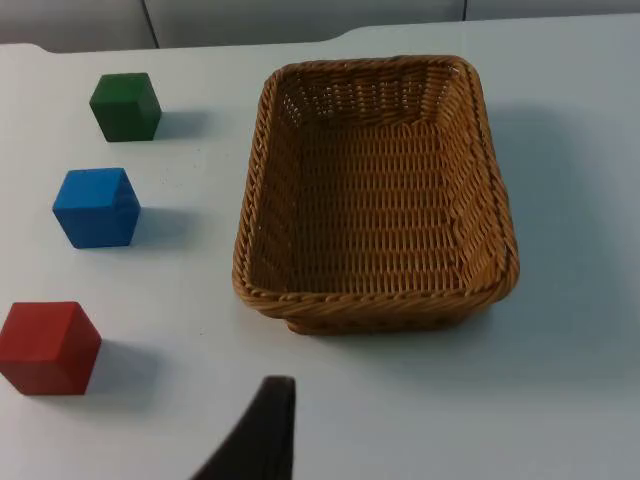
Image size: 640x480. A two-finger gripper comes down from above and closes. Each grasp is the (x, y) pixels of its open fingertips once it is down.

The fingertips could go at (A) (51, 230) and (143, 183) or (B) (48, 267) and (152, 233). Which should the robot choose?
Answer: A

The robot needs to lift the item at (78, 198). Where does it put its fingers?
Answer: [[55, 239], [143, 187]]

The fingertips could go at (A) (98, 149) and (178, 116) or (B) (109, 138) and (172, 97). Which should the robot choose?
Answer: B

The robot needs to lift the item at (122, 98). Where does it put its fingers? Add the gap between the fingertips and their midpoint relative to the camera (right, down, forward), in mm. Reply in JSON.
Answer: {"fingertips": [[87, 125], [166, 98]], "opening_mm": 86, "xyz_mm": [-201, -153, 644]}

